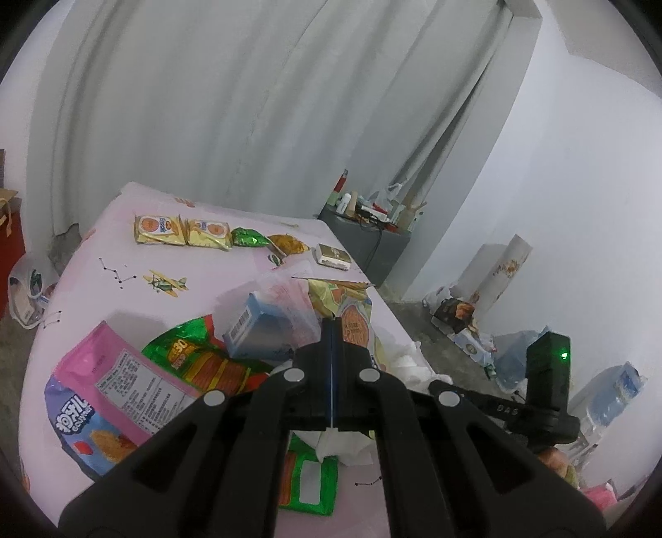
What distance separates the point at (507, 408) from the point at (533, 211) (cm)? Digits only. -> 180.7
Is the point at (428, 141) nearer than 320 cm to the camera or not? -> Yes.
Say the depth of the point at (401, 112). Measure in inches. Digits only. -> 45.7
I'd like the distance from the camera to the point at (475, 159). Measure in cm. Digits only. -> 122.0
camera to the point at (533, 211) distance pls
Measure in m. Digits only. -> 1.344
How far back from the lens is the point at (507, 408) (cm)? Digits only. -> 14.4
